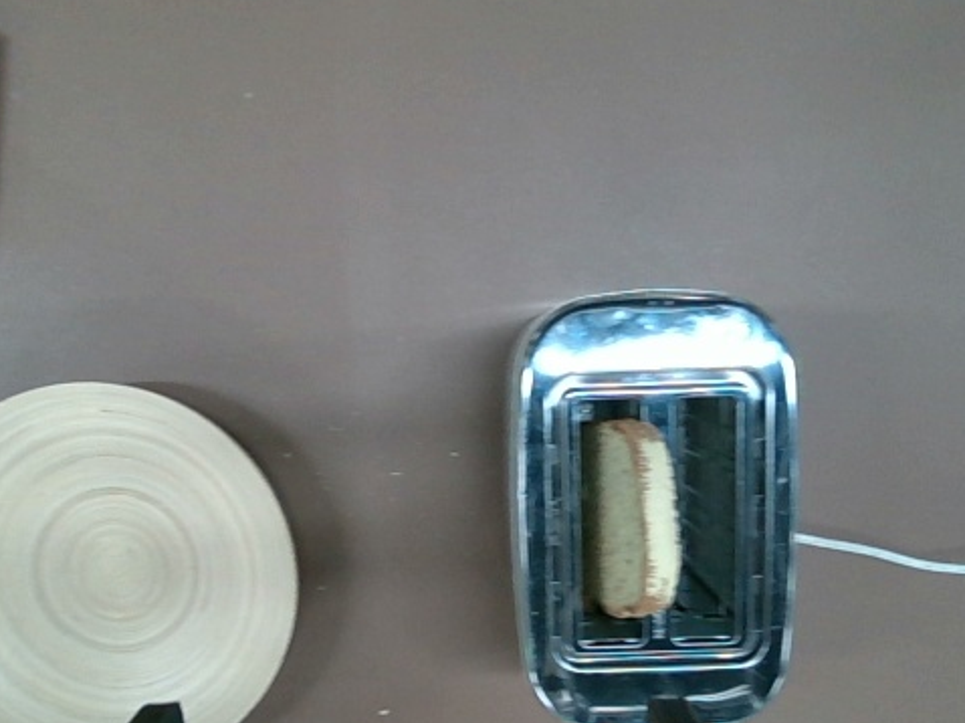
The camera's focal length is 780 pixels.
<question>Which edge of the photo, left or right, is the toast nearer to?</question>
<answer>Right</answer>
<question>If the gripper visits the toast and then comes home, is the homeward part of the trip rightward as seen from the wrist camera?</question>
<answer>No</answer>
